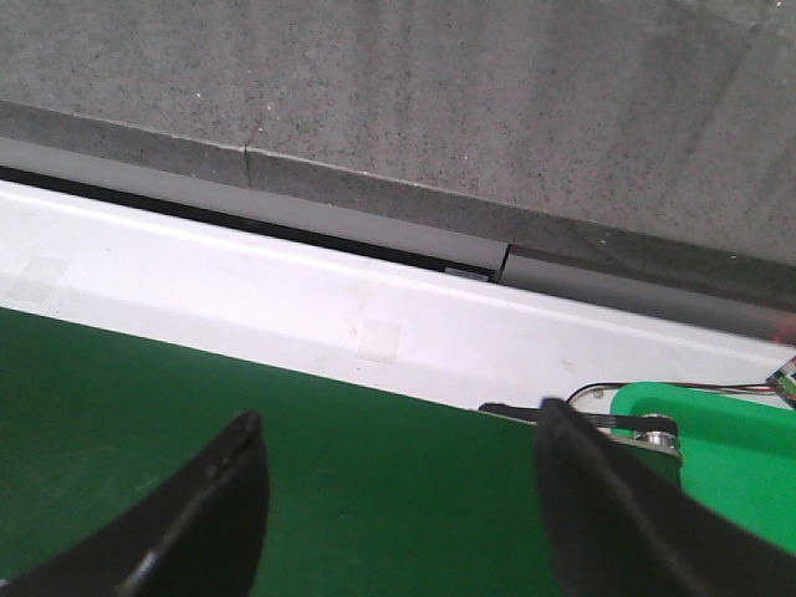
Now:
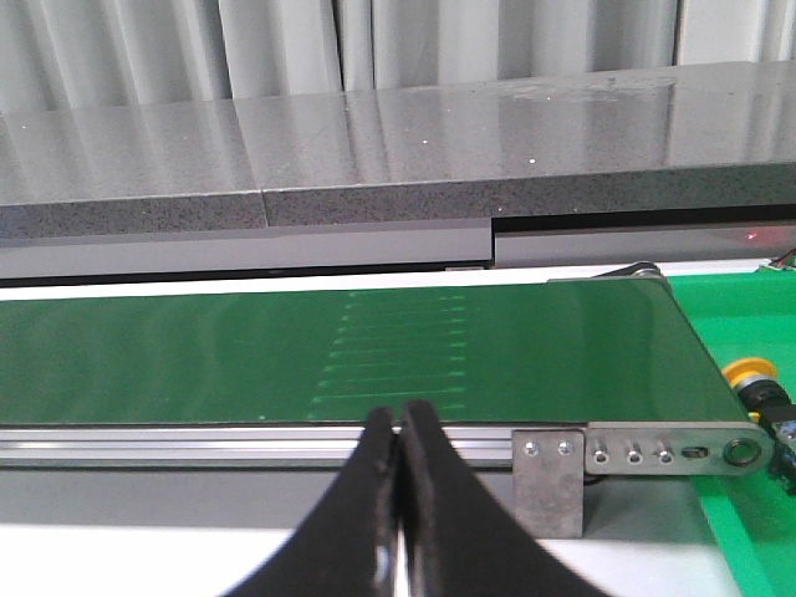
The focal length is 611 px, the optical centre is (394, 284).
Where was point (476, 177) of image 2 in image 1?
[508, 197]
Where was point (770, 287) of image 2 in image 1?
[784, 432]
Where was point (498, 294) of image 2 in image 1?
[494, 437]
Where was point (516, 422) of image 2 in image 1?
out of view
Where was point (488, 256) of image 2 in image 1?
[496, 267]
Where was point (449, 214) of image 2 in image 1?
[464, 229]
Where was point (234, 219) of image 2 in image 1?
[208, 170]
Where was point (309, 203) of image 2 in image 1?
[301, 177]
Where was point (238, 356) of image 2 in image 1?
hidden
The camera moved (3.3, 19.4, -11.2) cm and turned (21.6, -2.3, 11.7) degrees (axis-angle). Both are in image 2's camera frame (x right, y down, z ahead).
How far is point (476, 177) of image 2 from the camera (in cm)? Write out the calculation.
Same point in image 1: (508, 197)
Lens distortion: small
Corrected for the turn = (508, 197) rotated by (-21.6, 2.3, -11.7) degrees = (539, 404)
Disparity in y = 404 - 177 = 227 px
Pixels from centre = 404 - 284 = 120 px
Depth = (focal length * move down - pixels from centre * move ahead) / disparity = (611 * 19.4 - 120 * (-11.2)) / 227 = (11853.4 - (-1344)) / 227 = 13197.4 / 227 = 58.1 cm
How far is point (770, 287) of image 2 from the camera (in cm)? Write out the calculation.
Same point in image 1: (784, 432)
Lens distortion: small
Corrected for the turn = (784, 432) rotated by (-21.6, 2.3, -11.7) degrees = (938, 612)
Disparity in y = 612 - 287 = 325 px
Pixels from centre = 612 - 284 = 328 px
Depth = (focal length * move down - pixels from centre * move ahead) / disparity = (611 * 19.4 - 328 * (-11.2)) / 325 = (11853.4 - (-3673.6)) / 325 = 15527 / 325 = 47.8 cm
